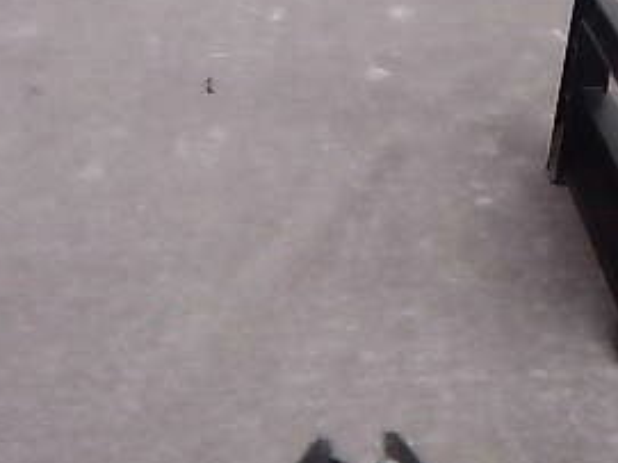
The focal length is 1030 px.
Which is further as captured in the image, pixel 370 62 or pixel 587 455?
pixel 370 62

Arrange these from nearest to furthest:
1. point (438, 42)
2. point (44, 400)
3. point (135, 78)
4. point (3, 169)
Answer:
point (44, 400), point (3, 169), point (135, 78), point (438, 42)

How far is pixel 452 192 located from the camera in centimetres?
39.0

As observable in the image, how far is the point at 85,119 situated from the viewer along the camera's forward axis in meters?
0.438

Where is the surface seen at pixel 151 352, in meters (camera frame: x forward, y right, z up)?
(0.315, -0.047, -0.036)

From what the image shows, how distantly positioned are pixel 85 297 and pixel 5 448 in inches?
2.63

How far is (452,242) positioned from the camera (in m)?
0.364

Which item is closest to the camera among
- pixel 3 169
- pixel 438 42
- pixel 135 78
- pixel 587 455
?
pixel 587 455

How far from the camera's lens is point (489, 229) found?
37.1cm

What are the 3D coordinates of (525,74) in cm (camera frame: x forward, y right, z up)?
(47.6, 10.1, 7.3)

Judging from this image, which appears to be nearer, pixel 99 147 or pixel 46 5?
pixel 99 147

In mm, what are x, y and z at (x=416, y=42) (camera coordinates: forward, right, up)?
(506, 53, 93)

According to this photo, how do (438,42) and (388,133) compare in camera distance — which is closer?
(388,133)

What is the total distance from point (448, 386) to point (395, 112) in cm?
17.3

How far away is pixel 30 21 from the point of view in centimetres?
52.6

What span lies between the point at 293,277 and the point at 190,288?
0.034 meters

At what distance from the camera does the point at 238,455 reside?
0.280m

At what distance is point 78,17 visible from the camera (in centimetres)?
52.9

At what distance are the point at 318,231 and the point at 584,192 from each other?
9.8cm

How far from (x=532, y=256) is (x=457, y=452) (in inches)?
3.93

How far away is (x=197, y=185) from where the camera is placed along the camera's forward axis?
0.395m

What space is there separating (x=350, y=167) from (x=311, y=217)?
40 mm

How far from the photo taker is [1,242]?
36.4cm
